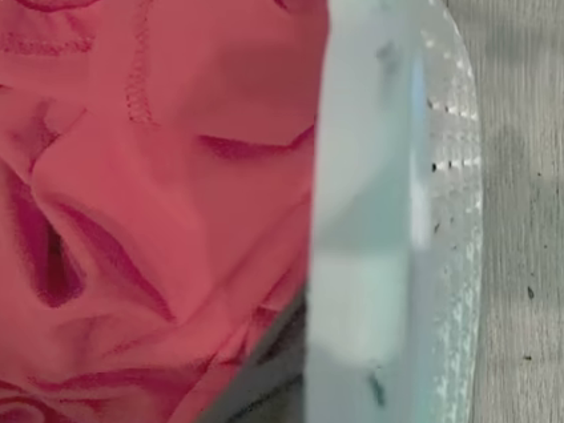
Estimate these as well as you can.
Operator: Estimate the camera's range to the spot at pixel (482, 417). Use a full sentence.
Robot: Looking through the camera, the spot at pixel (482, 417) is about 26 cm away.
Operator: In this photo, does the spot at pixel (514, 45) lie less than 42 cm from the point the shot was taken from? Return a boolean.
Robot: True
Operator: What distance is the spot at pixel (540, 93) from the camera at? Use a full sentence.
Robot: The spot at pixel (540, 93) appears at a camera distance of 23 cm.
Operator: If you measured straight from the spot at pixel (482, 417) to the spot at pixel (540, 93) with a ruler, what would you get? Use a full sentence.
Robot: The distance from the spot at pixel (482, 417) to the spot at pixel (540, 93) is 13 cm.
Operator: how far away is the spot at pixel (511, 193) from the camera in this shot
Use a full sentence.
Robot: The distance from the camera to the spot at pixel (511, 193) is 24 cm.
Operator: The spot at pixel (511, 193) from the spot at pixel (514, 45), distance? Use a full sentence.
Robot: Measured point to point, the spot at pixel (511, 193) and the spot at pixel (514, 45) are 6 cm apart.
